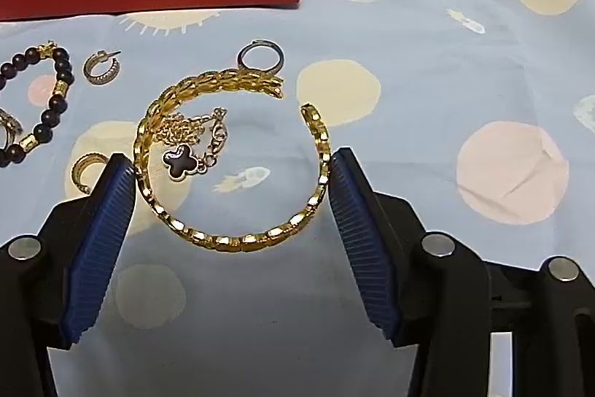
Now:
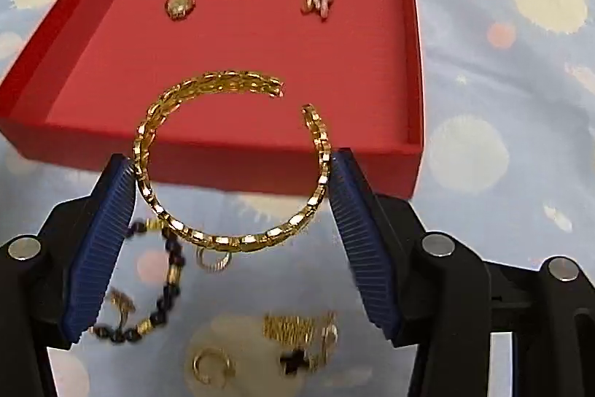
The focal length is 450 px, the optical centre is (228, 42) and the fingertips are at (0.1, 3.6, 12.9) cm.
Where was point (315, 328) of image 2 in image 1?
[202, 127]
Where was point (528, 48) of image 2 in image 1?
out of view
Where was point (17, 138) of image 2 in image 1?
out of view
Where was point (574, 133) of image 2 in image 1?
out of view
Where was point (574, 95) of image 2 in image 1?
out of view
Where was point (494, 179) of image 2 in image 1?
out of view
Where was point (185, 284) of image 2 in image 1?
[73, 100]
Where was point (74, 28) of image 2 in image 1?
out of view
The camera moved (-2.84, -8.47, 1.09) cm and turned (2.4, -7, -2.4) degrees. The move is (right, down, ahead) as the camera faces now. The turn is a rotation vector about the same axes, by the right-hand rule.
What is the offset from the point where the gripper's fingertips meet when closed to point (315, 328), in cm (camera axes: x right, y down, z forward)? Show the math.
In image 1: (202, 127)
Lens distortion: too large to triangulate
Depth ≈ 16.7 cm
Right of the camera ≈ 3.8 cm
Down from the camera ≈ 12.6 cm
From the fingertips = (right, down, depth) - fingertips = (3.8, 12.6, 16.7) - (0.1, 3.6, 12.9) = (3.7, 9.0, 3.8) cm
Is that point where the fingertips would close? no
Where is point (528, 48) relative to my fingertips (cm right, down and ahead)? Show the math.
In image 1: out of view, so can't triangulate
Depth ≈ 23.3 cm
Right of the camera ≈ 18.5 cm
Down from the camera ≈ 0.4 cm
From the fingertips = (right, down, depth) - fingertips = (18.5, 0.4, 23.3) - (0.1, 3.6, 12.9) = (18.4, -3.2, 10.4) cm
Is that point where the fingertips would close? no
